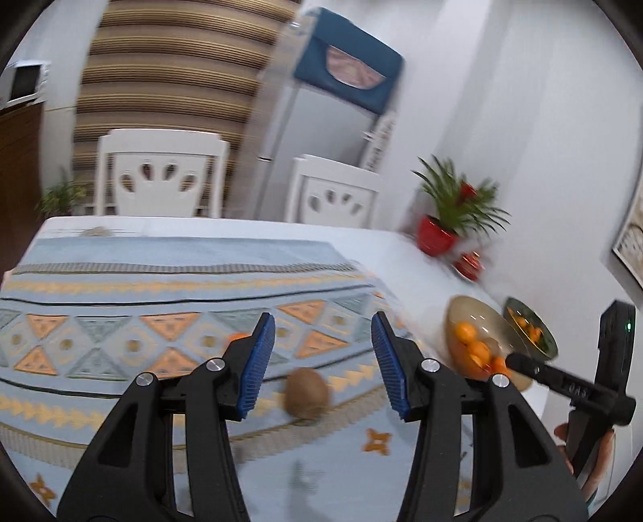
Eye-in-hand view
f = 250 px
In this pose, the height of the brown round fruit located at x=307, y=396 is 4.8 cm.
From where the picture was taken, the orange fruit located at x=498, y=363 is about 38.5 cm away.
